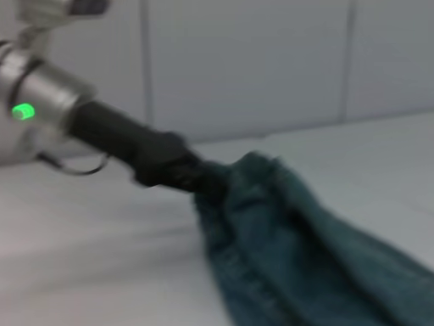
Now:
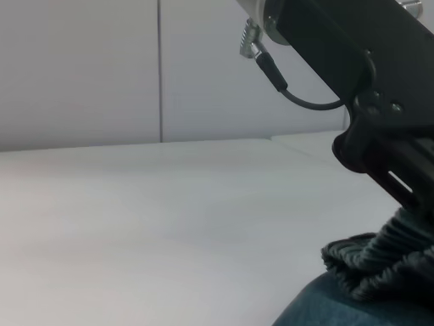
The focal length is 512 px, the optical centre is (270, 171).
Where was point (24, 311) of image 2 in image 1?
out of view
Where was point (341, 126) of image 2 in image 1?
[337, 121]
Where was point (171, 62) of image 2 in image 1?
[154, 66]
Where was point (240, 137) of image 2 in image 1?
[231, 138]
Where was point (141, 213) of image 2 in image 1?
[118, 236]
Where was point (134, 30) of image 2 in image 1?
[113, 36]
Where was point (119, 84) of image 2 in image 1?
[101, 92]
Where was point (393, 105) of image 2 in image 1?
moved
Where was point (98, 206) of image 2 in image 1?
[75, 230]
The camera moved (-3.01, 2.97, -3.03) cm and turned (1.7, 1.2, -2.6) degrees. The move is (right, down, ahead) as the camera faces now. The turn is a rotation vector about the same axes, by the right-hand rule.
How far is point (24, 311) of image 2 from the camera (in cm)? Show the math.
Same point in image 1: out of view, so can't triangulate
Estimated depth ≈ 35.6 cm
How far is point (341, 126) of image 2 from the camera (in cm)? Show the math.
Same point in image 1: (337, 121)
Lens distortion: small
Without the rotation = (337, 121) rotated by (-1.7, -1.2, 2.6) degrees = (328, 139)
Disparity in x = 328 − 341 = -13 px
Pixels from centre = 328 − 270 = 58 px
Depth = (focal length × move right − pixels from centre × move ahead) ÷ disparity = (512 × (-3.01) − 58 × (-3.03)) ÷ (-13) = (-1541.12 − (-175.74)) ÷ (-13) = -1365.38 ÷ (-13) = 105.0 cm
